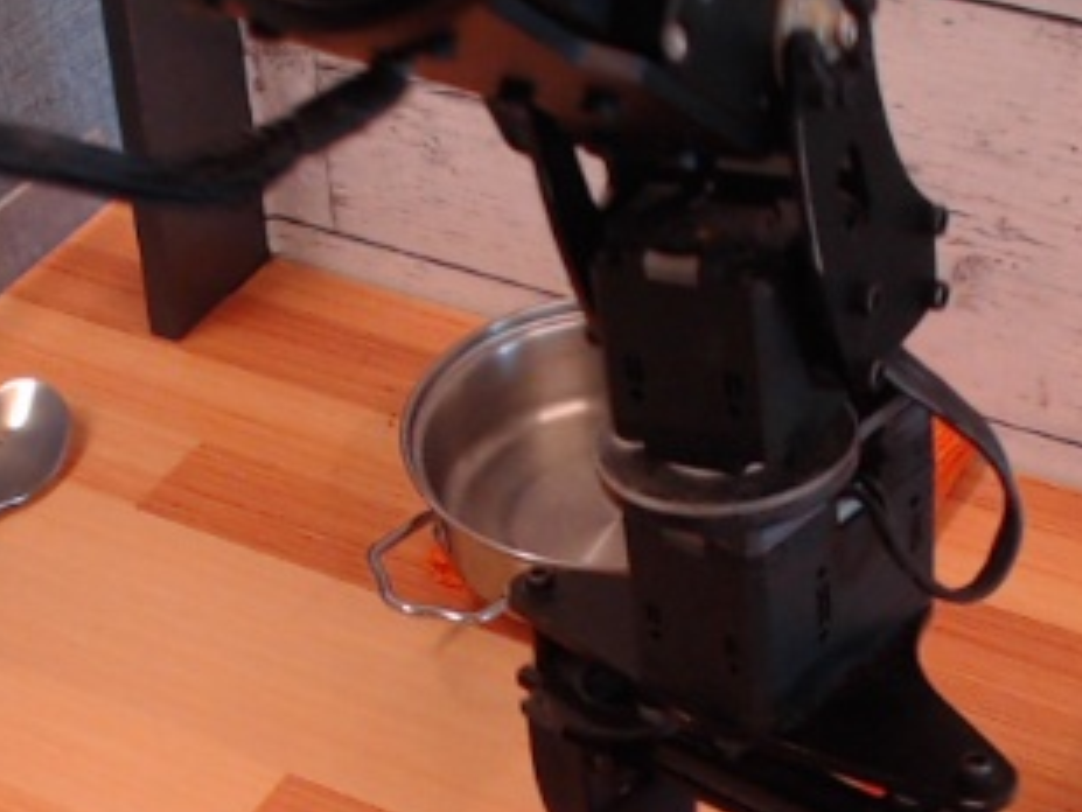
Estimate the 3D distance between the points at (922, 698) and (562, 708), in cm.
6.6
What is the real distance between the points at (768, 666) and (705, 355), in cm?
5.3
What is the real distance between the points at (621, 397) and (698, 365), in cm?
1.5
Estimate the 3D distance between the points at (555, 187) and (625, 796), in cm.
12.5
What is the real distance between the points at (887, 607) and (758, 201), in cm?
7.5
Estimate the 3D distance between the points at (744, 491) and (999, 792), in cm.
6.0
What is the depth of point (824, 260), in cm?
28.6
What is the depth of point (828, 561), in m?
0.330
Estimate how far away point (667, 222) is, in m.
0.301
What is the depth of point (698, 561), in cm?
32.3
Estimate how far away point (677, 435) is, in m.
0.311
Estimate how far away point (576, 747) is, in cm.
36.8
